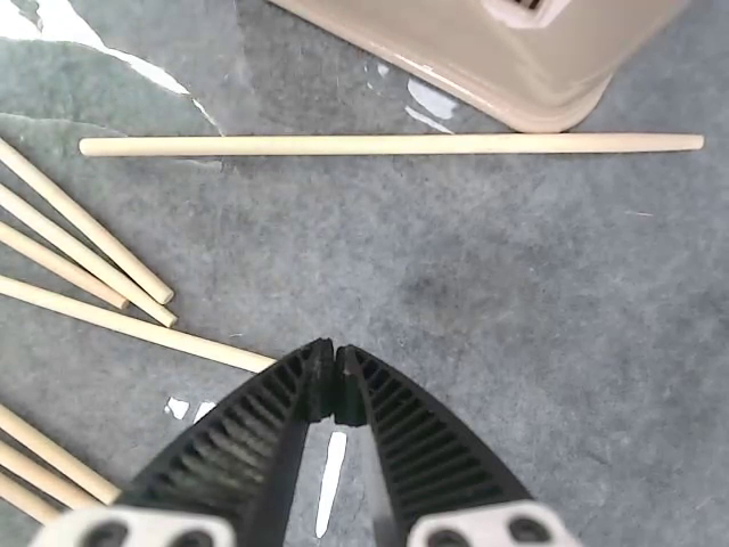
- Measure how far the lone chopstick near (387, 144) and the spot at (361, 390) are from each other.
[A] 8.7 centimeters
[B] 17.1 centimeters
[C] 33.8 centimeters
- A
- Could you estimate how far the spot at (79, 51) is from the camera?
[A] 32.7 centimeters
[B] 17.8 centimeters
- B
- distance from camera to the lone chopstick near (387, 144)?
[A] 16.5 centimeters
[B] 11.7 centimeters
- A
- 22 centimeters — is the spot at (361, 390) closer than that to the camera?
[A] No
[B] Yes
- B
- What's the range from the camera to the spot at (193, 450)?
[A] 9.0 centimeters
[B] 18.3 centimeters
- A
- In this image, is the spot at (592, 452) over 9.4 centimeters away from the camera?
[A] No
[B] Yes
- B
